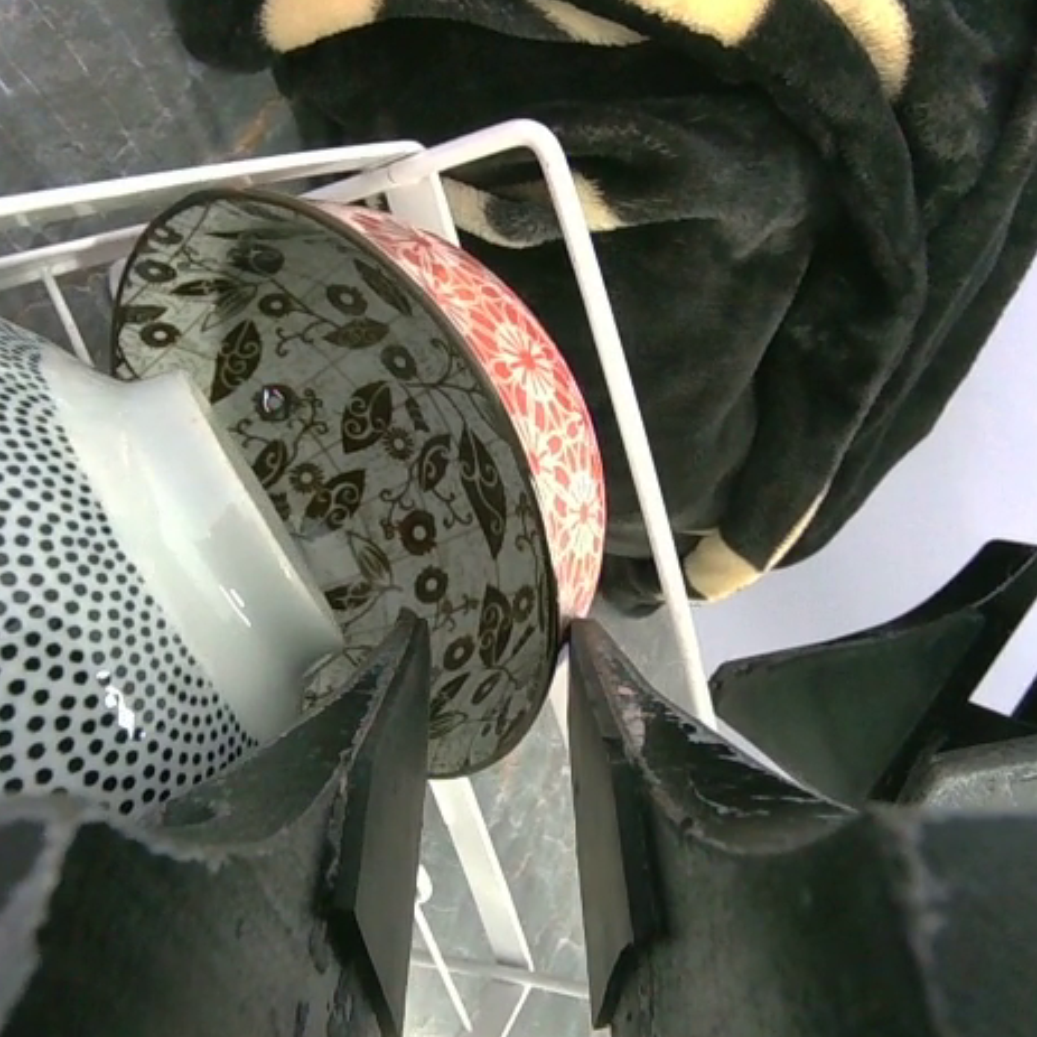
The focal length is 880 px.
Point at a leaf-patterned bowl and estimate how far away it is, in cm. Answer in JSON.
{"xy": [352, 397], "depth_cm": 19.0}
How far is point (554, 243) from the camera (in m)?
0.260
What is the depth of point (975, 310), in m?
0.339
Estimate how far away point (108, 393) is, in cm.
11.2
